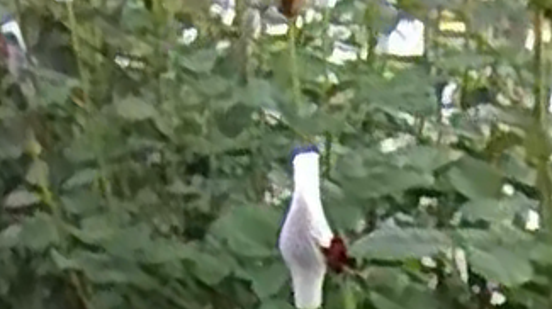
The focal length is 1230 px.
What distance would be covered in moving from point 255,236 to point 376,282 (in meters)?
0.11

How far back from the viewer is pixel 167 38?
134.9cm

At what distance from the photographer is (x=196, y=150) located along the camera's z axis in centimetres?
139.0

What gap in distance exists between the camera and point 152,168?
4.500ft

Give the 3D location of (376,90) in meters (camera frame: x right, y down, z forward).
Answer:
(0.085, -0.055, 1.066)

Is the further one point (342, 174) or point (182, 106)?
point (182, 106)

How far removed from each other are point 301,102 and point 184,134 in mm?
467

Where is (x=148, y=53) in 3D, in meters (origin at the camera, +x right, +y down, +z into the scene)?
(-0.140, -0.111, 1.345)

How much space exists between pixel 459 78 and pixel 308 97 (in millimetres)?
222

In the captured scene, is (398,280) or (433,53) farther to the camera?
(433,53)

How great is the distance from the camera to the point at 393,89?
3.526 ft

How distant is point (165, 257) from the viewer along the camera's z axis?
3.866 feet

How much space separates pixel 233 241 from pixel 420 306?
16.0 cm

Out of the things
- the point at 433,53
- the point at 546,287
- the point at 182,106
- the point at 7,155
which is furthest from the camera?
the point at 7,155

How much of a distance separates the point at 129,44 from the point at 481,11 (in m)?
0.40

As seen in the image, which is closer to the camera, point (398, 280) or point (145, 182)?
point (398, 280)

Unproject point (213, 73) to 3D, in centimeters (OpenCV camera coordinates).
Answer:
(-6.0, -7.7, 117.7)

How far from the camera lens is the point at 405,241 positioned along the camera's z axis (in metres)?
0.71

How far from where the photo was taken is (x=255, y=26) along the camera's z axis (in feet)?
3.82

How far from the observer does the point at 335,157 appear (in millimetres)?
1003

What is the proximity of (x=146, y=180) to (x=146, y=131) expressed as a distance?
0.12 metres

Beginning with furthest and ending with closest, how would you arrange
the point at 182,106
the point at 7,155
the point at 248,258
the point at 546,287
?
the point at 7,155, the point at 182,106, the point at 248,258, the point at 546,287

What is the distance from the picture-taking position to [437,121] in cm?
108.3
